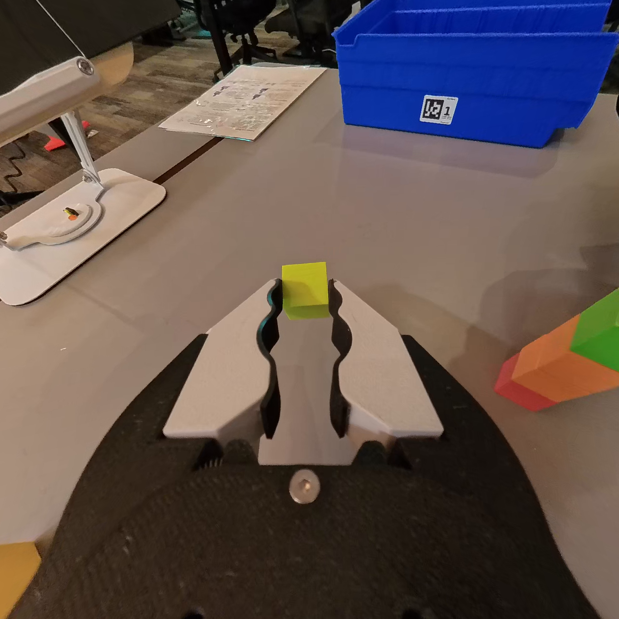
camera to pixel <584, 54> distance pls
Give it in mm. Pixel <584, 54> has a depth from the camera of 241 mm.
What's the depth of pixel <137, 43> in this frame, in mm? Measured from the camera, pixel <137, 43> is 3554 mm away.
Depth reading at pixel <435, 100>, in mm? Pixel <435, 100> has a depth from the camera of 327 mm.
Which is nearer to the camera, would you say: pixel <454, 448> or pixel <525, 312>? Looking at pixel <454, 448> and pixel <525, 312>, what sits nearer the lens is pixel <454, 448>.
Depth to pixel <312, 11>, please. Give it in mm. From where the picture was taken, pixel <312, 11> is about 1618 mm away.
Could you estimate how far pixel <318, 8> is from the camera, in mm? The distance between the camera and pixel <318, 8> comes out to 1622 mm.
